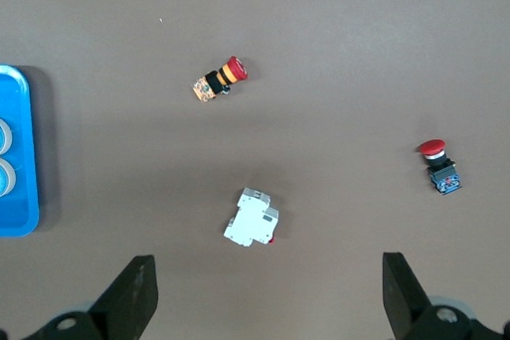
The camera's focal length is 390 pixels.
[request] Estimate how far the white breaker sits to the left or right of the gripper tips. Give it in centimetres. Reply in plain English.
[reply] The horizontal offset in the image from the tool tip to the white breaker is 4.3cm left.
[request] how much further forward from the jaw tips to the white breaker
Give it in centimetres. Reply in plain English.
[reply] In the gripper's forward direction, the gap from the tips to the white breaker measures 39.9cm.
